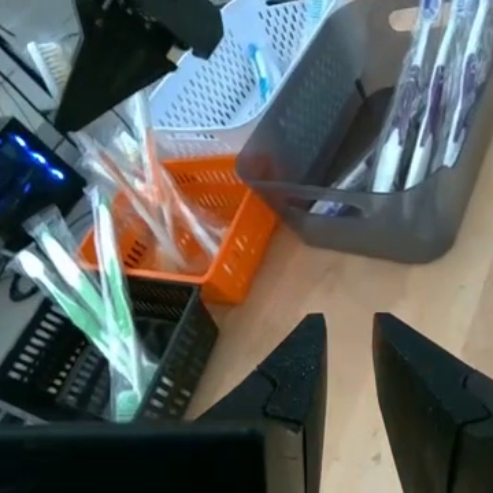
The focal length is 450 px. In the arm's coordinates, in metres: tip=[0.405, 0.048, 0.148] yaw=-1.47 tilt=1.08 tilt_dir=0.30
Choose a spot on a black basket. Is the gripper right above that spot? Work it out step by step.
Black basket: pixel (49, 381)
Going straight down, the gripper lands at: (436, 473)
Gap right in the image ≈ -0.281 m
Gap up in the image ≈ 0.089 m
Image right, in the arm's axes = (cos(yaw), sin(yaw)) = (cos(-1.47), sin(-1.47)) = (0.101, -0.995)
Image up, in the arm's axes = (-sin(yaw), cos(yaw)) = (0.995, 0.101)
Move = gap right · image right + gap up · image up = -0.281 · (0.101, -0.995) + 0.089 · (0.995, 0.101) = (0.060, 0.289) m
Goal = tip + move = (0.405, 0.048) + (0.060, 0.289) = (0.465, 0.337) m
Distance to move = √(0.060² + 0.289²) = 0.295 m
Lined up (within 0.02 m)? 0.295 ≥ 0.02, so no
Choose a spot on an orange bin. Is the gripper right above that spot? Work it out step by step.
Orange bin: pixel (211, 185)
Going straight down, the gripper lands at: (436, 473)
Gap right in the image ≈ -0.140 m
Gap up in the image ≈ 0.229 m
Image right, in the arm's axes = (cos(yaw), sin(yaw)) = (cos(-1.47), sin(-1.47)) = (0.101, -0.995)
Image up, in the arm's axes = (-sin(yaw), cos(yaw)) = (0.995, 0.101)
Move = gap right · image right + gap up · image up = -0.140 · (0.101, -0.995) + 0.229 · (0.995, 0.101) = (0.214, 0.162) m
Goal = tip + move = (0.405, 0.048) + (0.214, 0.162) = (0.619, 0.210) m
Distance to move = √(0.214² + 0.162²) = 0.268 m
Lined up (within 0.02 m)? 0.268 ≥ 0.02, so no
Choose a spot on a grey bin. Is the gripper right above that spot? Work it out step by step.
Grey bin: pixel (315, 134)
Going straight down, the gripper lands at: (436, 473)
Gap right in the image ≈ -0.044 m
Gap up in the image ≈ 0.249 m
Image right, in the arm's axes = (cos(yaw), sin(yaw)) = (cos(-1.47), sin(-1.47)) = (0.101, -0.995)
Image up, in the arm's axes = (-sin(yaw), cos(yaw)) = (0.995, 0.101)
Move = gap right · image right + gap up · image up = -0.044 · (0.101, -0.995) + 0.249 · (0.995, 0.101) = (0.243, 0.069) m
Goal = tip + move = (0.405, 0.048) + (0.243, 0.069) = (0.648, 0.117) m
Distance to move = √(0.243² + 0.069²) = 0.253 m
Lined up (within 0.02 m)? 0.253 ≥ 0.02, so no
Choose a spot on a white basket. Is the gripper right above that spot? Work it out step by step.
White basket: pixel (208, 107)
Going straight down, the gripper lands at: (436, 473)
Gap right in the image ≈ -0.154 m
Gap up in the image ≈ 0.341 m
Image right, in the arm's axes = (cos(yaw), sin(yaw)) = (cos(-1.47), sin(-1.47)) = (0.101, -0.995)
Image up, in the arm's axes = (-sin(yaw), cos(yaw)) = (0.995, 0.101)
Move = gap right · image right + gap up · image up = -0.154 · (0.101, -0.995) + 0.341 · (0.995, 0.101) = (0.324, 0.188) m
Goal = tip + move = (0.405, 0.048) + (0.324, 0.188) = (0.729, 0.236) m
Distance to move = √(0.324² + 0.188²) = 0.375 m
Lined up (within 0.02 m)? 0.375 ≥ 0.02, so no
